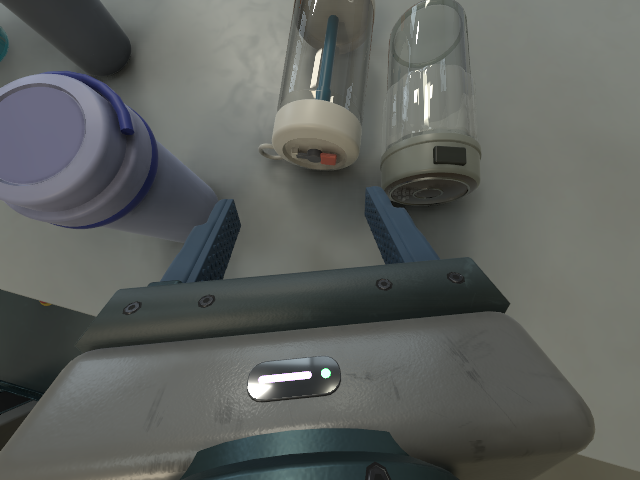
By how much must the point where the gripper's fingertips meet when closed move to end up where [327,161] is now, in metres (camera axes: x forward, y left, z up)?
(0.056, -0.018, 0.046)

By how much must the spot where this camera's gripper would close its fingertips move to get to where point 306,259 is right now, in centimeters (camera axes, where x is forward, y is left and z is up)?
(8.1, 0.1, -4.0)

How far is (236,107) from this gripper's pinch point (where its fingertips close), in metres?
0.174

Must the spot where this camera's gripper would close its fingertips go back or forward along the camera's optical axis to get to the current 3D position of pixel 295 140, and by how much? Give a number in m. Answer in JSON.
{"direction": "forward", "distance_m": 0.042}

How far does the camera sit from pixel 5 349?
699 mm

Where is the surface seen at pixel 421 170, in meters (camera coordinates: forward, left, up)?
(0.180, -0.072, 0.049)

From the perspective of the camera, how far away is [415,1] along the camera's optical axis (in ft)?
0.931

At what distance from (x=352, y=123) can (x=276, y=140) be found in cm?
6.2

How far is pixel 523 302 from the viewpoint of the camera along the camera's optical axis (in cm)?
23.6

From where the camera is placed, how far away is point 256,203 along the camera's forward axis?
251 millimetres

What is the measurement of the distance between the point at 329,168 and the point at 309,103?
68 mm

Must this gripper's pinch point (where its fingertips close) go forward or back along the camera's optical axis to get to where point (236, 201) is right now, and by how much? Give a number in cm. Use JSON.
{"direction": "forward", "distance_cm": 8.9}

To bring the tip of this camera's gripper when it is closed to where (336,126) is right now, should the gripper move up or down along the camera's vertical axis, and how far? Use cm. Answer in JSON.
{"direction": "up", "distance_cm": 6.2}

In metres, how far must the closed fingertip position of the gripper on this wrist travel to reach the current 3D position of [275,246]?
0.092

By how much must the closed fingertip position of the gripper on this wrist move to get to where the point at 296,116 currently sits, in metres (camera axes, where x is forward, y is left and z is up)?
(0.024, 0.005, 0.069)

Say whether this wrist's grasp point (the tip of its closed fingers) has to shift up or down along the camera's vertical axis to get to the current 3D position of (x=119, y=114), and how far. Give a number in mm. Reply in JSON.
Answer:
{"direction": "up", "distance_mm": 39}

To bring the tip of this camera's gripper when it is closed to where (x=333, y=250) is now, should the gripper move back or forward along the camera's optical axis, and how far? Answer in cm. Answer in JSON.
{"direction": "forward", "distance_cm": 8.2}

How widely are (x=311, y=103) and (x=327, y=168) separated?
68 mm

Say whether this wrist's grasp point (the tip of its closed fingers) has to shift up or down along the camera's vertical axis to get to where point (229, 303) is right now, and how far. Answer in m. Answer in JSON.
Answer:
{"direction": "down", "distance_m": 0.039}

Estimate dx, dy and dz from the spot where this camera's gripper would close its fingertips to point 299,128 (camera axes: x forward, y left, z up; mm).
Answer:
(23, 3, 60)
